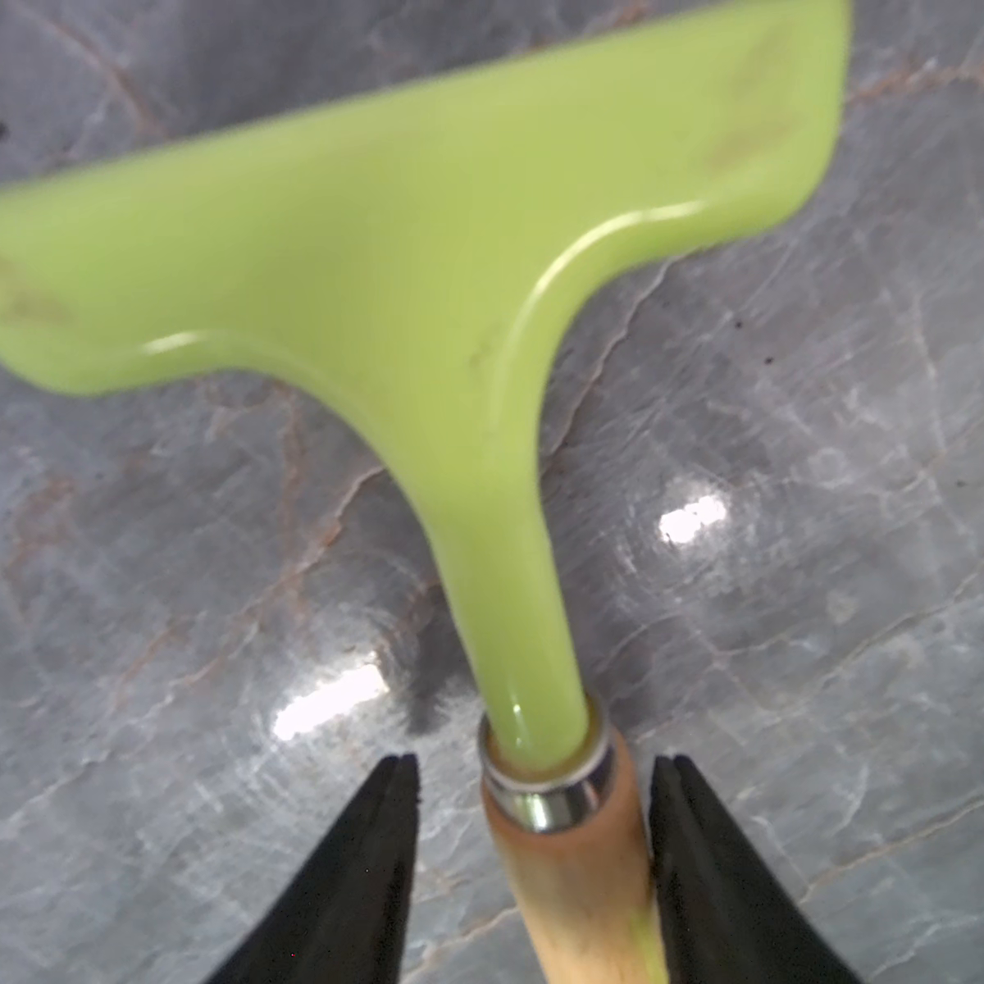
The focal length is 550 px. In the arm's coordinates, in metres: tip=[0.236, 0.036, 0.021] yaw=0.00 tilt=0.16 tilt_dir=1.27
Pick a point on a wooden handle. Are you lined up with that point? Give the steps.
Wooden handle: at (577, 887)
Spot straight below the gripper: (532, 793)
Error right in the image ≈ 0.005 m
Error up in the image ≈ 0.003 m
Image right, in the arm's axes = (cos(yaw), sin(yaw)) = (cos(0.00), sin(0.00)) = (1.000, 0.000)
Image up, in the arm's axes = (-sin(yaw), cos(yaw)) = (0.000, 1.000)
Move = error right · image right + error up · image up = 0.005 · (1.000, 0.000) + 0.003 · (0.000, 1.000) = (0.005, 0.003) m
New position = tip + move = (0.236, 0.036) + (0.005, 0.003) = (0.241, 0.039) m
Length of the move = √(0.005² + 0.003²) = 0.006 m
Lined up (within 0.02 m)? 0.006 < 0.02, so yes
